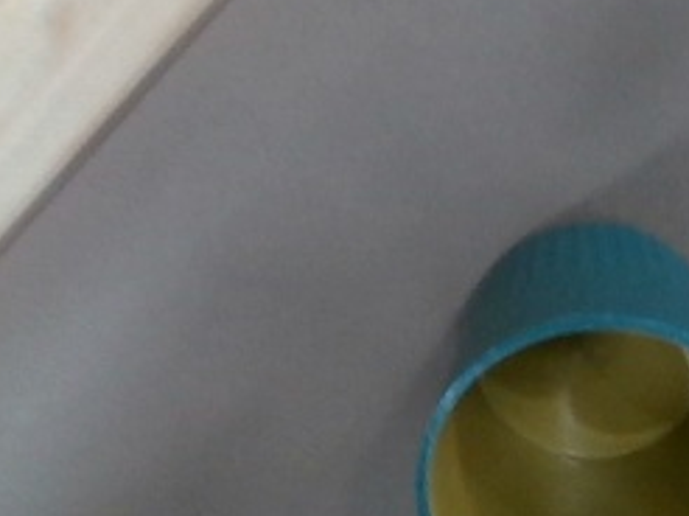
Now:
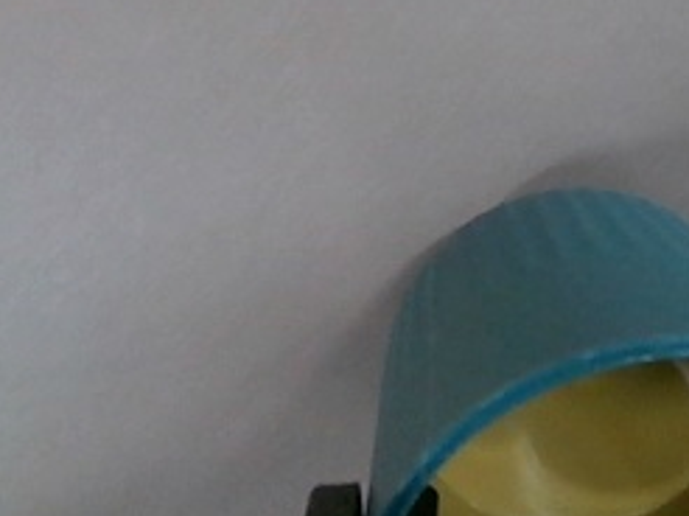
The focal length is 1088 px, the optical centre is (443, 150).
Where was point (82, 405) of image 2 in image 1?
[290, 358]
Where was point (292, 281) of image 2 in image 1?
[418, 239]
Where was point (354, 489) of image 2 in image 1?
on the gripper
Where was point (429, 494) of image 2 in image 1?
on the gripper
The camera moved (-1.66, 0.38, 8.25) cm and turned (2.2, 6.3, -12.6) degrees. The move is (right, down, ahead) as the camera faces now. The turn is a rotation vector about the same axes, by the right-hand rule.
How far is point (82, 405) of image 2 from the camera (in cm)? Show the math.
Same point in image 1: (290, 358)
Lens distortion: small
Corrected for the turn = (290, 358) rotated by (-2.2, -6.3, 12.6) degrees = (117, 354)
Shift in y = 354 - 405 = -51 px
Pixels from centre = 354 - 150 = 204 px
Depth = (focal length × move down - pixels from centre × move ahead) / shift = (1088 × 0.38 - 204 × 8.25) / (-51) = (413.44 - 1683) / (-51) = -1269.56 / (-51) = 24.9 cm
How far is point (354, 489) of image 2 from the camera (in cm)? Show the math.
Same point in image 1: it moves with the camera, so can't triangulate
Depth ≈ 15.7 cm
